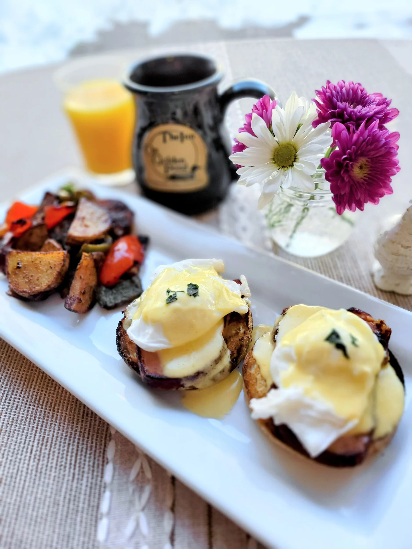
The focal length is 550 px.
- Roughly how far is the dark ceramic coffee mug at <184, 129> from the toasted english muffin at <345, 442> in the actual scene, in m? Number only.
= 0.272
- Distance of the toasted english muffin at <345, 442> from the lens, in m? Number only.
= 0.281
- need distance the poached egg at <324, 376> to the glass jar vase at <307, 219>
Give it in m. Number only.
= 0.147
- Tell me how far into the scene the glass jar vase at <307, 219> sits, measured from the camera. Give it in m. Number only.
= 0.400
- Tell me if the dark ceramic coffee mug at <184, 129> is beyond 0.88 meters from the camera. Yes or no?
= No.
- Of the poached egg at <324, 376> and the drinking glass at <100, 115>, which is a longer way from the camera?
= drinking glass
- Please compare the spot at pixel <110, 125> and the spot at pixel <370, 435> and say which is nearer to the camera.
= spot at pixel <370, 435>
- From where this photo was taken, how far away is the spot at pixel <26, 371>, in m? Number only.
= 0.361
